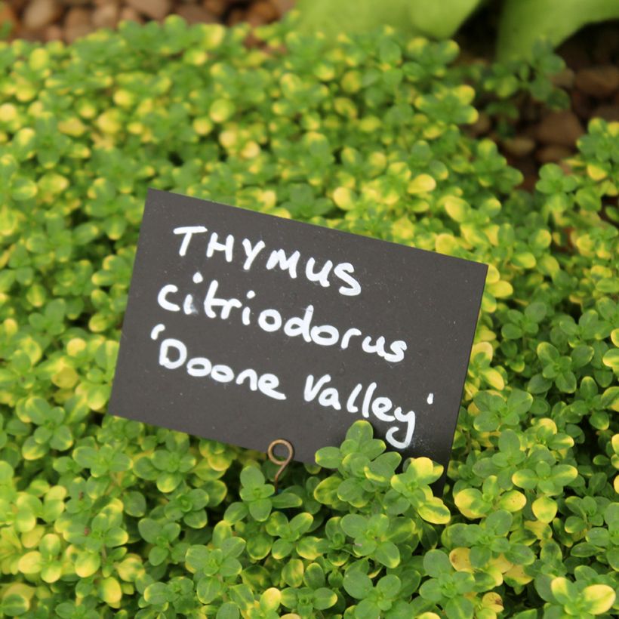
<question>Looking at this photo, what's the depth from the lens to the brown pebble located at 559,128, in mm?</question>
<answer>397</answer>
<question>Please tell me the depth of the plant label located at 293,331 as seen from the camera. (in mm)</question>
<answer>296</answer>
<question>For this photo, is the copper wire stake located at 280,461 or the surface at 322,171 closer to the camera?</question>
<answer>copper wire stake located at 280,461</answer>
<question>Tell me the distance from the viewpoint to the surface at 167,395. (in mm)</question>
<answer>301</answer>
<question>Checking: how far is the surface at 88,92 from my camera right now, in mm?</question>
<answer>381</answer>
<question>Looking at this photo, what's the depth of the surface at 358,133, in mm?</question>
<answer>374</answer>
